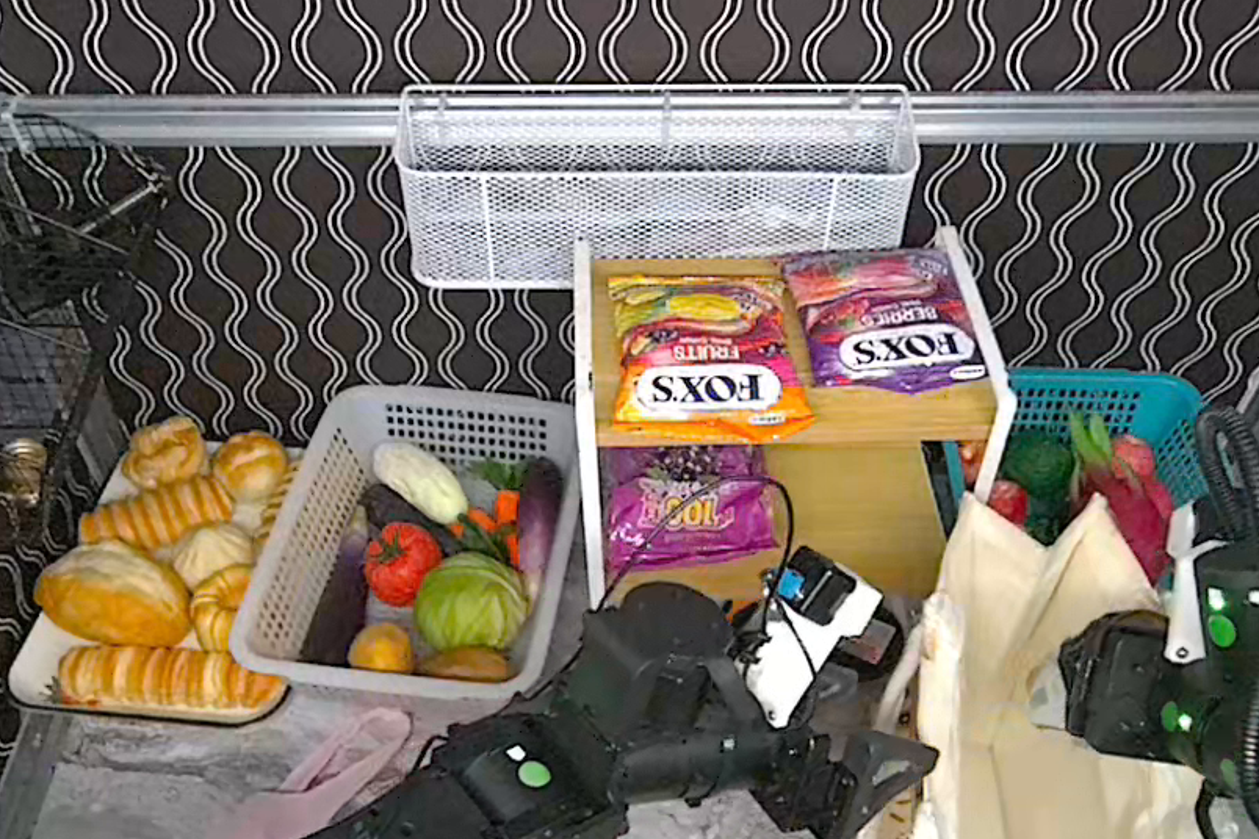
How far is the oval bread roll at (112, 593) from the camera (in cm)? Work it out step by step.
Real size ≈ 13.0 cm
Opposite edges: (36, 593), (187, 593)
Size in the image = 187 - 36 = 151 px
Focal length ≈ 1170 px
Depth = focal length × real size / size in the image = 1170 × 13.0 / 151 = 100.7 cm
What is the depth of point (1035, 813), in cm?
88.6
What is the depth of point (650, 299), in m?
0.825
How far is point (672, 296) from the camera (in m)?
0.825
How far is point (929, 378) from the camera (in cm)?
80.1
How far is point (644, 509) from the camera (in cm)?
87.3
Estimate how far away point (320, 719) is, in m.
1.044
